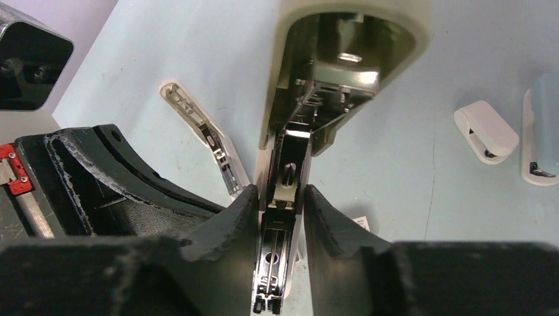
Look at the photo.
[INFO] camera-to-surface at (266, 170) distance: 0.13 m
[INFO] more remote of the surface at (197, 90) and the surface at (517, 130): the surface at (197, 90)
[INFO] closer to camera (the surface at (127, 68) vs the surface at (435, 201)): the surface at (435, 201)
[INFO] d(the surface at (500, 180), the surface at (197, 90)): 0.41 m
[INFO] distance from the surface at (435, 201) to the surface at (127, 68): 0.55 m
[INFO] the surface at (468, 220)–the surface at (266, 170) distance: 0.25 m
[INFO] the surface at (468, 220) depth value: 0.28 m
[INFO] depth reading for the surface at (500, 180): 0.29 m
